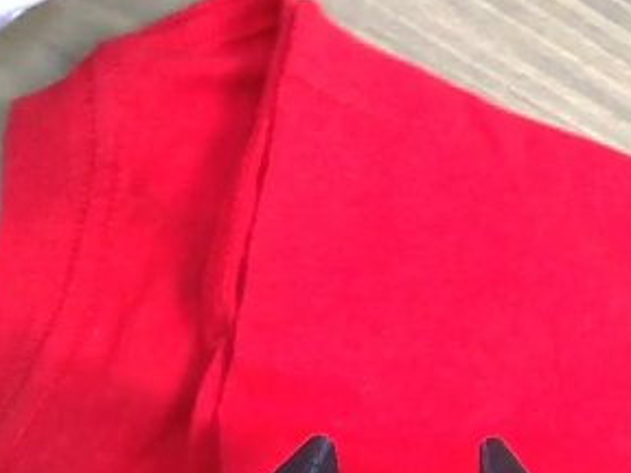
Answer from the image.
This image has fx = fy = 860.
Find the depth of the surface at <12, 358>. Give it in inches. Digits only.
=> 8.5
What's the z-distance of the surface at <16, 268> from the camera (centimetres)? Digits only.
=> 22.2
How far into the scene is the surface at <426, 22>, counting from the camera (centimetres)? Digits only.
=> 27.6
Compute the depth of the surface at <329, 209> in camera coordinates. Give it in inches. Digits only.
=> 9.8
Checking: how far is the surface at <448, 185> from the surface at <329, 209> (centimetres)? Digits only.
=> 4.0
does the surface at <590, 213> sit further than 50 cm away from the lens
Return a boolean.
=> false
